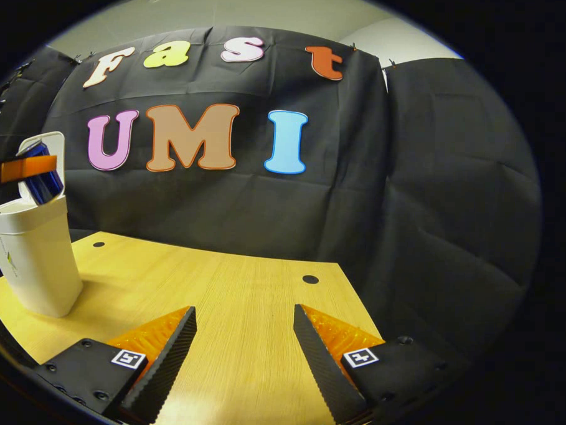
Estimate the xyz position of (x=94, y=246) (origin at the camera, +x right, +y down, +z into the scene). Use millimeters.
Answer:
(-725, 127, 538)

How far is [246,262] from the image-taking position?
693mm

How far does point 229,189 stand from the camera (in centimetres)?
75.8

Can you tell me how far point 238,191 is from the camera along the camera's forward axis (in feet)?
2.51

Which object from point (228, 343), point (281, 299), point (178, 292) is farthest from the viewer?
point (281, 299)

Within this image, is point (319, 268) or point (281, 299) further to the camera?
point (319, 268)

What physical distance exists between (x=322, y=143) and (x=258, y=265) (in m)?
0.59

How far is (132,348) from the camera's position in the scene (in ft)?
0.20

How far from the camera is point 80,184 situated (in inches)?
22.87

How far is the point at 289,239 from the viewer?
32.50 inches

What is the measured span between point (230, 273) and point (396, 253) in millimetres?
667

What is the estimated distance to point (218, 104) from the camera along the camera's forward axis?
27.19 inches

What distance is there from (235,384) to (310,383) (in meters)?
0.13

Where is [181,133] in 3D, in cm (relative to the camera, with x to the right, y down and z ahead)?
(-37.4, -36.9, 68.6)

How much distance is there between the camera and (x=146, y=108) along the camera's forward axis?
24.80 inches

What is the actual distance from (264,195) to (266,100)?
453 millimetres

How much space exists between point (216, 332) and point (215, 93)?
91.8 cm

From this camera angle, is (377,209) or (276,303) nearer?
(276,303)

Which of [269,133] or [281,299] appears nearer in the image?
[281,299]

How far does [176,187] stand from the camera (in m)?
0.72

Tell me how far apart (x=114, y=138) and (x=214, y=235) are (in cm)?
68.4

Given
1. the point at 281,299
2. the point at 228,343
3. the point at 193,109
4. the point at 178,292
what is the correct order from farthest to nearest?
1. the point at 193,109
2. the point at 281,299
3. the point at 178,292
4. the point at 228,343

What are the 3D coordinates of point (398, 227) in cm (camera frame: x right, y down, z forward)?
(49.1, 5.0, 76.2)
